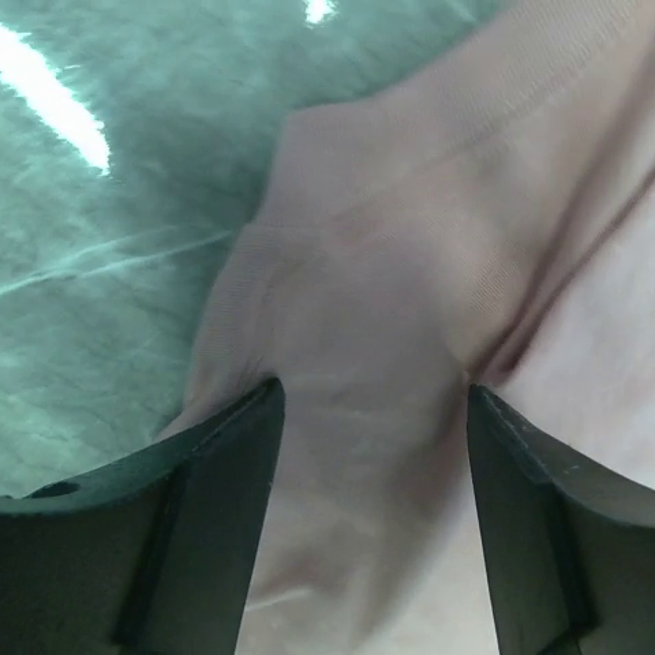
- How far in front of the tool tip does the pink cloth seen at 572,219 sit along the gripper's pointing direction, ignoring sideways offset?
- 35 mm.
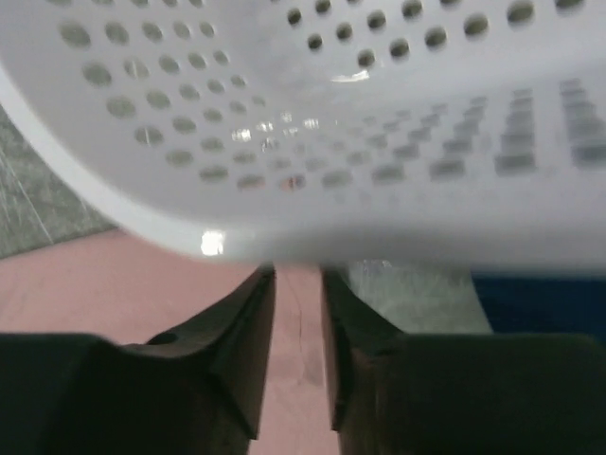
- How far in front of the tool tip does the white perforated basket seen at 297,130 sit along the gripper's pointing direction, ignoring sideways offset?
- 24 mm.
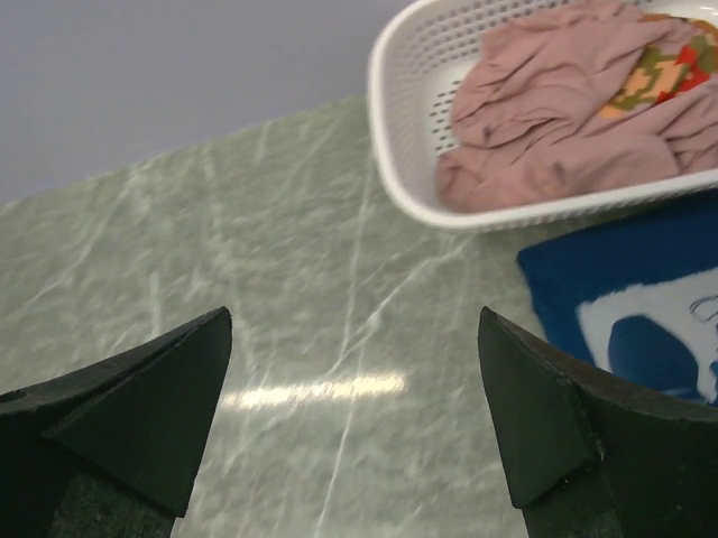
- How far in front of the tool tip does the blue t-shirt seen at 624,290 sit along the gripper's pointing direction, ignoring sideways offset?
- 129 mm.
